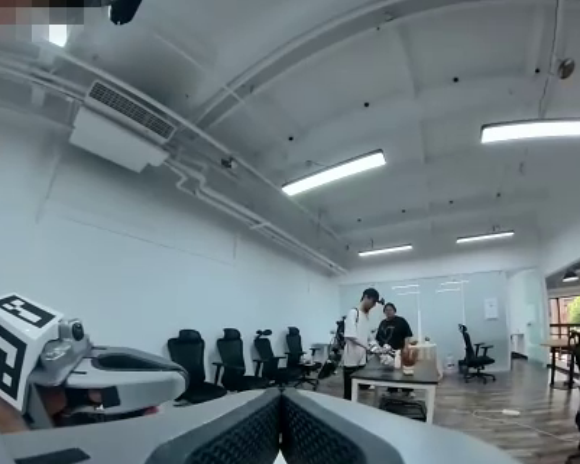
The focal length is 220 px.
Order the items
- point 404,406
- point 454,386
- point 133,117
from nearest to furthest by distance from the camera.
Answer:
point 133,117 → point 404,406 → point 454,386

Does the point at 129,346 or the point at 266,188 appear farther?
the point at 266,188

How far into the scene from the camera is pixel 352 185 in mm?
3845

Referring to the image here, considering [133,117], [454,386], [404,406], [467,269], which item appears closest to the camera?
[133,117]

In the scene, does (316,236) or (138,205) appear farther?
(316,236)

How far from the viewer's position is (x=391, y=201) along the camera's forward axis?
4237mm

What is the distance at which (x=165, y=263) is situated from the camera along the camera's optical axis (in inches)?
93.91

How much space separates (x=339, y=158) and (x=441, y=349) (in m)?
4.671

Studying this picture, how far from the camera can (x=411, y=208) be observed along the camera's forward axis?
14.569 feet

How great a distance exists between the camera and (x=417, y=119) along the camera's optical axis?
2459mm

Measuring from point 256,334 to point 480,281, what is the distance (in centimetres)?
497.4

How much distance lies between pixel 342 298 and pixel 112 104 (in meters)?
5.971

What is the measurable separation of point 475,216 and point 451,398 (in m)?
3.723

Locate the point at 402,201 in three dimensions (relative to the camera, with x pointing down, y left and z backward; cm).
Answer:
(-66.9, -225.7, -421.5)

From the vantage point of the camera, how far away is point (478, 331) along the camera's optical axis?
3.635m

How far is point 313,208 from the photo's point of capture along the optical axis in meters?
4.584

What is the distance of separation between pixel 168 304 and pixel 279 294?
212.7 cm

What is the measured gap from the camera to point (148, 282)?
214.6 centimetres

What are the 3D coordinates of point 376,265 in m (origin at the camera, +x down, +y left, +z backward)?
(0.825, -2.296, -5.519)

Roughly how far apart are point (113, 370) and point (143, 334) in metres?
2.454

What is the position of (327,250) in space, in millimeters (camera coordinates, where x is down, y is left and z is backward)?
(466, -961, -5535)

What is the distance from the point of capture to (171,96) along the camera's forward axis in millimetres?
1989
